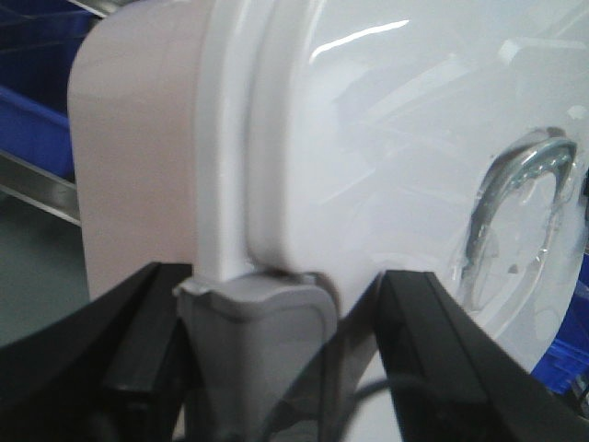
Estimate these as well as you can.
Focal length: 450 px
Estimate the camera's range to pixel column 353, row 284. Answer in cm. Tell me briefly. Estimated at 10.6 cm.
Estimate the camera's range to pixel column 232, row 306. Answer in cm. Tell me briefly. Estimated at 8.3 cm.
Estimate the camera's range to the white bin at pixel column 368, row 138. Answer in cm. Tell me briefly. Estimated at 10.0 cm.
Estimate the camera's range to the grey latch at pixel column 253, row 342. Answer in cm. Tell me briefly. Estimated at 8.5 cm.
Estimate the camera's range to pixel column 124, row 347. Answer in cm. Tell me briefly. Estimated at 8.1 cm.
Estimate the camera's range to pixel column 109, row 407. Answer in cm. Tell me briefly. Estimated at 7.3 cm.
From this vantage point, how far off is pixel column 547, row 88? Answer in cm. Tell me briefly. Depth: 15.3 cm.
